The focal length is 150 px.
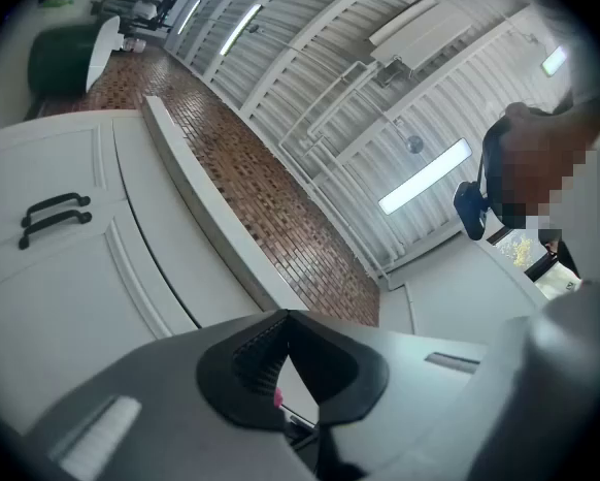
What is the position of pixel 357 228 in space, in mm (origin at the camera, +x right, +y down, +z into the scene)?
(781, -159, 2061)

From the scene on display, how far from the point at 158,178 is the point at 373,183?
2093mm

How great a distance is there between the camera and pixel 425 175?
4.235ft

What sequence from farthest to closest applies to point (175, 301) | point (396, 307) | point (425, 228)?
point (425, 228), point (396, 307), point (175, 301)

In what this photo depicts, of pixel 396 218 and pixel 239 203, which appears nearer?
pixel 239 203

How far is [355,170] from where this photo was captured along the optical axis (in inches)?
72.78

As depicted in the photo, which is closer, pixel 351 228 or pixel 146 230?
pixel 146 230

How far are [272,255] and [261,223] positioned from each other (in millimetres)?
244

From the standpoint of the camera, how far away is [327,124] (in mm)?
1722

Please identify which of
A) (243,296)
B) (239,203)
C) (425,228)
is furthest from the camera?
(425,228)

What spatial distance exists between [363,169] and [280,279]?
2.006 m

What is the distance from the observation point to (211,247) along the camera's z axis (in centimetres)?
23.4

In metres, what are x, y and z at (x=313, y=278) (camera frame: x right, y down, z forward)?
(0.103, 0.276, 1.123)

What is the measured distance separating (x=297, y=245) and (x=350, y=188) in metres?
1.192

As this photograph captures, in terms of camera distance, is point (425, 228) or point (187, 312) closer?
point (187, 312)

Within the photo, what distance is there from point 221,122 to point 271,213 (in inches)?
53.72

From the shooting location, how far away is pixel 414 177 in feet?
4.398

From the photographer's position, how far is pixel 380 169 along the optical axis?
1.716m

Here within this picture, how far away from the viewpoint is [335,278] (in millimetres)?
1328

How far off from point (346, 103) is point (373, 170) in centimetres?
91.6

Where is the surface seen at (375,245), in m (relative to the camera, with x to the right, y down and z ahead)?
(1.039, 0.067, 2.032)

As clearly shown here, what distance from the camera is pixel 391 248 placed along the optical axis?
1.935 metres

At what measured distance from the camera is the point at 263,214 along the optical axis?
110.5 centimetres
